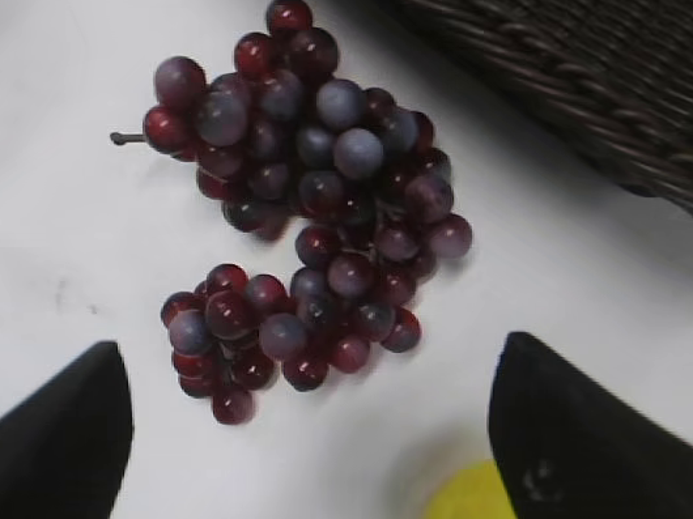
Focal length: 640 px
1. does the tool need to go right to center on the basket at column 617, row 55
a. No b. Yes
b
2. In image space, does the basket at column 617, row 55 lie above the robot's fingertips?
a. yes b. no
a
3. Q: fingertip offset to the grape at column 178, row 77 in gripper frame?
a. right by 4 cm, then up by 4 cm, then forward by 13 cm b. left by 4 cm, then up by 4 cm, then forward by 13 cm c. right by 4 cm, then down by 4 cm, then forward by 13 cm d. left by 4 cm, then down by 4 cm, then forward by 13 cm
b
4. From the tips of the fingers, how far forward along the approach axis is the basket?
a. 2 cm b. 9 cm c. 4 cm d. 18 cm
d
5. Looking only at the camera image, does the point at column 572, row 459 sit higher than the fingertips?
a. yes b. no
b
